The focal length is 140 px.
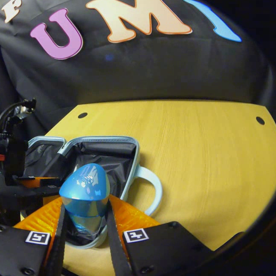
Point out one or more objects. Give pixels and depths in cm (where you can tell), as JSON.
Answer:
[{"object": "yellow wood-grain desk", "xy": [196, 150], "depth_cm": 40.1}, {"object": "glossy blue bottle", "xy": [84, 193], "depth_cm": 8.2}, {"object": "rounded carry handle", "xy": [151, 189]}]

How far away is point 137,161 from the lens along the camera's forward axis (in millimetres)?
319

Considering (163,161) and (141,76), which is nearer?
(163,161)

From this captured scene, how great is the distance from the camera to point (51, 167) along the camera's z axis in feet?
0.99

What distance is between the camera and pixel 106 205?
0.10 m

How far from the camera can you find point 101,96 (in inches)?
26.45

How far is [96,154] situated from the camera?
41.0 centimetres

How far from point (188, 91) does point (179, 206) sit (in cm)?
52.6

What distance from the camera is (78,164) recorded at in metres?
0.39

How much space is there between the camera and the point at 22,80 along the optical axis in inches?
22.87

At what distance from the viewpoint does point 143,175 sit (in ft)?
1.03

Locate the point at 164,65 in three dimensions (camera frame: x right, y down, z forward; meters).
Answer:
(0.145, -0.335, 0.503)

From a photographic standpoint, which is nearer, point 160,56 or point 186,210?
point 186,210

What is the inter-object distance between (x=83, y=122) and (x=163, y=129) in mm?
382

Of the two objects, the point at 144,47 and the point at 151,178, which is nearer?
the point at 151,178

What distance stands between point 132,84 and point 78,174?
0.59 metres

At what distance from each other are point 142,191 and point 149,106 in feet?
1.44

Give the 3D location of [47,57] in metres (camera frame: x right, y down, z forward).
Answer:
(-0.421, -0.498, 0.481)
